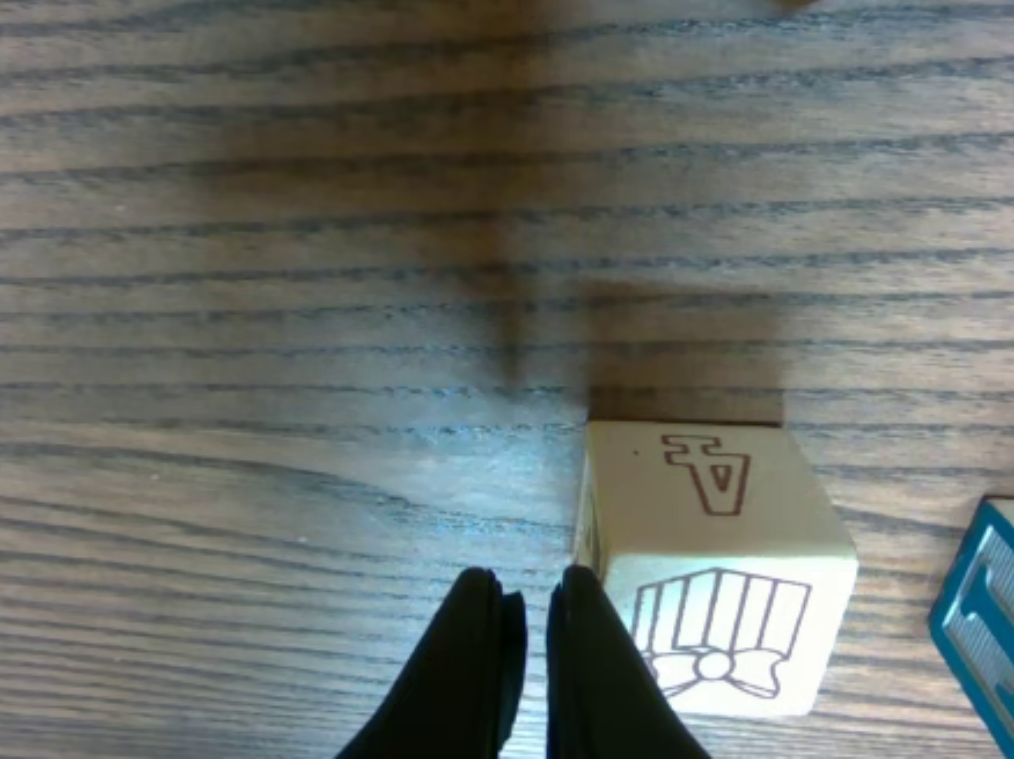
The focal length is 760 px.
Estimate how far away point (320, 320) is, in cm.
10.9
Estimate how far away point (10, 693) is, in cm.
14.6
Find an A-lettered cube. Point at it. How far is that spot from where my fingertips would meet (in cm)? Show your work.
Where the fingertips would meet: at (499, 610), depth ≈ 9.5 cm
A-lettered cube: at (714, 540), depth ≈ 8.9 cm
Forward = object depth - fingertip depth = 8.9 - 9.5 = -0.6 cm
Right of the fingertips ≈ 2.6 cm
Down from the fingertips ≈ -1.0 cm
Straight-line distance = √(forward² + right² + down²) = √((-0.6)² + 2.6² + (-1.0)²) = 2.8 cm
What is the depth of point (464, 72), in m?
0.093
